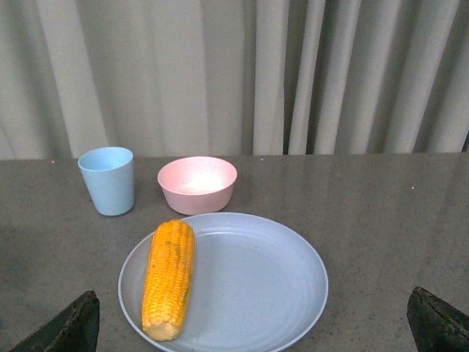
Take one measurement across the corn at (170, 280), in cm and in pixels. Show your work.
Real size ≈ 4.6 cm
Edge pixels: (146, 277), (191, 283)
Size in the image = √((191 - 146)² + (283 - 277)²) = 45 px
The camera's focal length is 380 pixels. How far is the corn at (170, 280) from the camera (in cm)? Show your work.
Depth = focal length × real size / size in the image = 380 × 4.6 / 45 = 38.8 cm
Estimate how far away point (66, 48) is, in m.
0.60
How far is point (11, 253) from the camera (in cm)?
48.3
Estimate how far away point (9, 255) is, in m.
0.48
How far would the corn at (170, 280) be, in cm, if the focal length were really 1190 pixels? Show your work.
Depth = focal length × real size / size in the image = 1190 × 4.6 / 45 = 121.6 cm
